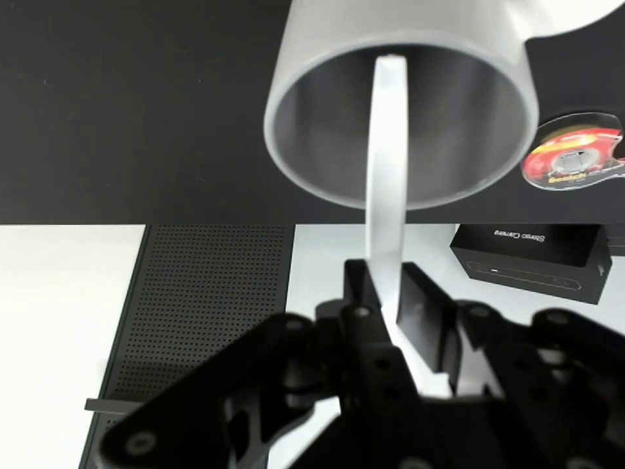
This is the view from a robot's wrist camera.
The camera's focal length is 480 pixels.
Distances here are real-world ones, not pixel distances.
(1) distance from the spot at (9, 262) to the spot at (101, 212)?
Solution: About 61.9 centimeters.
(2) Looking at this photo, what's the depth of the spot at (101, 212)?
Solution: About 48.9 centimeters.
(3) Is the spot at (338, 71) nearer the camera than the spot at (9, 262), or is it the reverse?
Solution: The spot at (338, 71).
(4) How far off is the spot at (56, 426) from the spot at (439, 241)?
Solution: About 75.2 centimeters.
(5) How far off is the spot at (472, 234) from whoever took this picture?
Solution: About 72.0 centimeters.
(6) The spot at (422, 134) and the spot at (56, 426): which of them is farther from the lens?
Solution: The spot at (56, 426).
